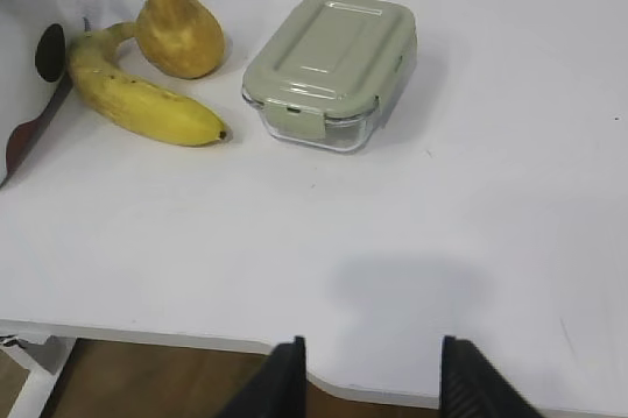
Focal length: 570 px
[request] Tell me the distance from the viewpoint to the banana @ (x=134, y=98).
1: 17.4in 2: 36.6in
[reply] 1: 17.4in
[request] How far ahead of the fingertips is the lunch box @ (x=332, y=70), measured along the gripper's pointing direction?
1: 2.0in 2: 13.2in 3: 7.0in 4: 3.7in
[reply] 2: 13.2in
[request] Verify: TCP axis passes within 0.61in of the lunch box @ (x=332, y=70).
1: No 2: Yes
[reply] 1: No
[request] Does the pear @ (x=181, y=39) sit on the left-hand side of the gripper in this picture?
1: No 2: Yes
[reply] 2: Yes
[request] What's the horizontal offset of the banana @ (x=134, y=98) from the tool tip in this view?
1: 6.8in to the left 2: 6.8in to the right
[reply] 1: 6.8in to the left
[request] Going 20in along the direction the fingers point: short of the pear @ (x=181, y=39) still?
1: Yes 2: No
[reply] 2: No
